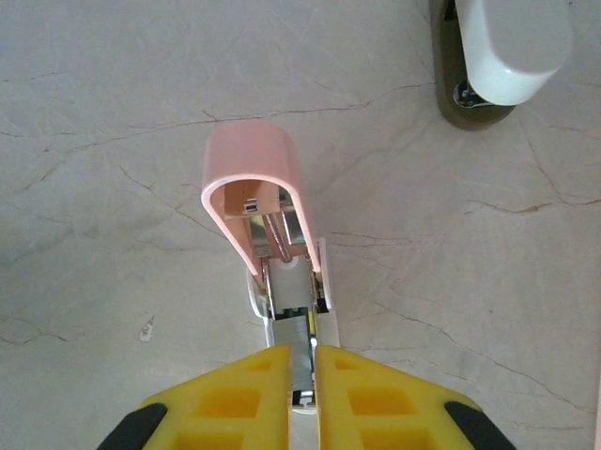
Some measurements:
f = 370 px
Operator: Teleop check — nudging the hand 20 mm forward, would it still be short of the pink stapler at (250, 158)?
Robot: no
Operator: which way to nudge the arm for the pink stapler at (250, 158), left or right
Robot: left
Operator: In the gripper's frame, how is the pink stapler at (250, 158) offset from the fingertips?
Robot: left: 11 mm, up: 51 mm, forward: 9 mm
